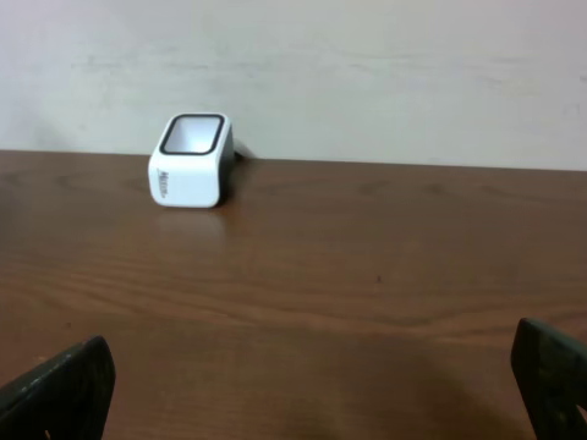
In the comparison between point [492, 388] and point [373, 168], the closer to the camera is point [492, 388].
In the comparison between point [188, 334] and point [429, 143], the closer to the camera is point [188, 334].
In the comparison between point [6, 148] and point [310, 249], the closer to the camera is point [310, 249].
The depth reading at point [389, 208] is 48.4 cm.
